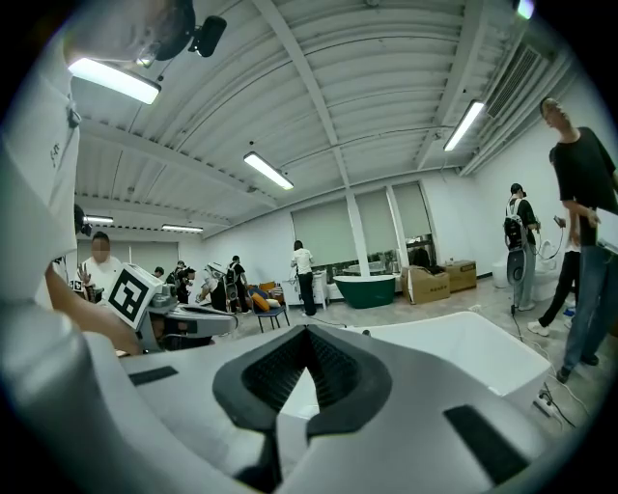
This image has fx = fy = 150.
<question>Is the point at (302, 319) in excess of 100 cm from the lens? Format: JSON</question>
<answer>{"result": true}</answer>
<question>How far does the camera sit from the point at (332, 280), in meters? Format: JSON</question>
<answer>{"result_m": 3.492}</answer>
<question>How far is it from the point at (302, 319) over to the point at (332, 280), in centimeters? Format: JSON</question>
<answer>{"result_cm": 127.2}</answer>
